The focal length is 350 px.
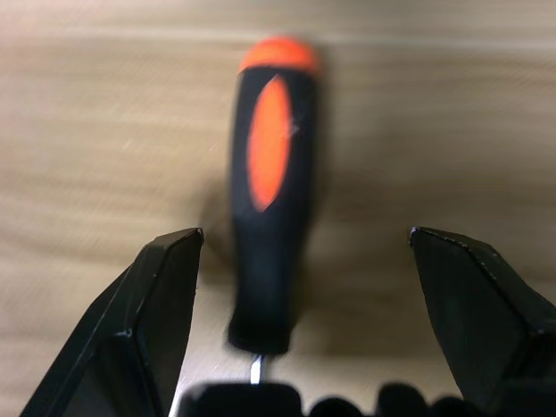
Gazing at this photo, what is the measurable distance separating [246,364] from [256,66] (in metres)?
0.09

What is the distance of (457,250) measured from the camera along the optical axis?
0.262 feet

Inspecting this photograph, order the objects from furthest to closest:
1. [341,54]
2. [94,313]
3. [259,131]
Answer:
1. [341,54]
2. [259,131]
3. [94,313]

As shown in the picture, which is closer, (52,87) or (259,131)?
(259,131)

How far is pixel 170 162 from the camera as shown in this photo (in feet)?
0.37

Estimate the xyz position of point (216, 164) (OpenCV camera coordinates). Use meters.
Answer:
(-0.020, -0.014, 0.112)

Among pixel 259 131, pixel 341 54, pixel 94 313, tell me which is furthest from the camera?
pixel 341 54

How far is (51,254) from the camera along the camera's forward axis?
0.11 metres

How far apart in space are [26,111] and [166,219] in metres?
0.06

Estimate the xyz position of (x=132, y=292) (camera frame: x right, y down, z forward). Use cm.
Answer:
(-2.8, 1.6, 6.8)

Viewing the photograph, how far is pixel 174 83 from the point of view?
4.60 inches

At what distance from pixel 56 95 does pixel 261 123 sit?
7.8 cm

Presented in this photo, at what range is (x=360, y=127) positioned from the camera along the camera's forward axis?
111 millimetres

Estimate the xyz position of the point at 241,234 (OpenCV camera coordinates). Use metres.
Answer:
(-0.010, 0.007, 0.094)

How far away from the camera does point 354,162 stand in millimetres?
109

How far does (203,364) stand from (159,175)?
0.06 meters

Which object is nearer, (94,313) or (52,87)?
(94,313)

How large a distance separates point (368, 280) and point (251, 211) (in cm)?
4.1

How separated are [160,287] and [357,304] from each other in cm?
5.8

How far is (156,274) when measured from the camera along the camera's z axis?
0.235 ft

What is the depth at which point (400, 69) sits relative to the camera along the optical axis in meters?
0.11

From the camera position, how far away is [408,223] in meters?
0.11
